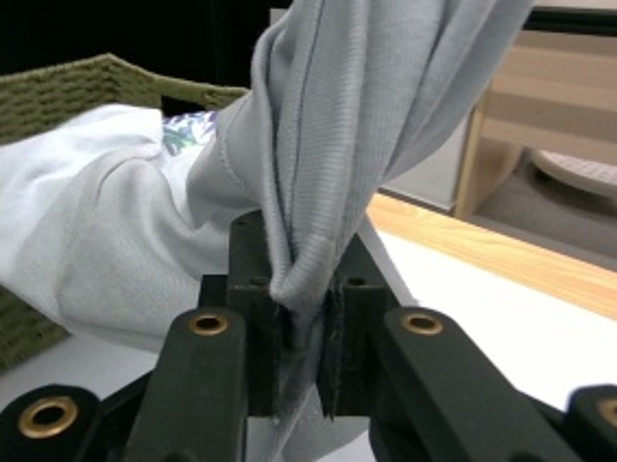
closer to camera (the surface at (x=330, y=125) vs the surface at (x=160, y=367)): the surface at (x=160, y=367)
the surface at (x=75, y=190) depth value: 17.7 cm
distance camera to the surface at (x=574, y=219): 164.7 cm
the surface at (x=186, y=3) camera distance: 138.8 cm
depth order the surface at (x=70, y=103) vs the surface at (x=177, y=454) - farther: the surface at (x=70, y=103)
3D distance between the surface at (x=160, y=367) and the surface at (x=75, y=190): 14.1 cm
